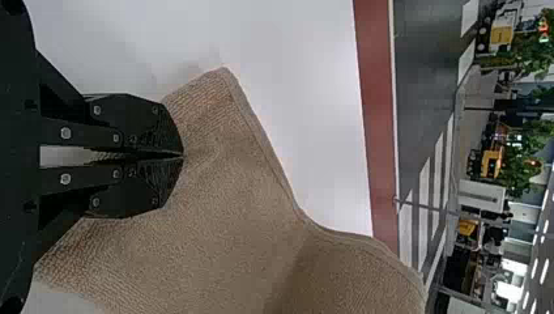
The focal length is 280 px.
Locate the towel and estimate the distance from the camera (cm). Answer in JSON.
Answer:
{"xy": [222, 196], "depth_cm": 21.8}

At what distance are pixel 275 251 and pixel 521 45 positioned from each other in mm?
9288

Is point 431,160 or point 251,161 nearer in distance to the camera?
point 251,161

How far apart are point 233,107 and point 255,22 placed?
0.093m

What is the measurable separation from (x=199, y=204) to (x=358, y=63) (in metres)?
2.286

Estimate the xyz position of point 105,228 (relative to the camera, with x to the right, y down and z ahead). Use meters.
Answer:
(-0.112, 0.047, 0.183)

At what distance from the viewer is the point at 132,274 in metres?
0.180

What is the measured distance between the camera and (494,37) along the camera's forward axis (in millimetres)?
6909

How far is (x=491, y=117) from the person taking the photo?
8993 mm

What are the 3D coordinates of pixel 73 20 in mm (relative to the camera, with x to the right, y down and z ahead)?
(-117, -78, 161)

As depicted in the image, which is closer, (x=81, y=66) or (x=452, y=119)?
(x=81, y=66)

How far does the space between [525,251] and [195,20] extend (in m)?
10.991

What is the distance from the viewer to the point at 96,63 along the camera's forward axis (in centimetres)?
17.0

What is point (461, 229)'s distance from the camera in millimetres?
7599

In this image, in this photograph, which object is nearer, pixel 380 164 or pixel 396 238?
pixel 380 164

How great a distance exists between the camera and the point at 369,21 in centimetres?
229.1

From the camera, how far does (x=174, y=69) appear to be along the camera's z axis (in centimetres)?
20.9

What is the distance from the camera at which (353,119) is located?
433mm
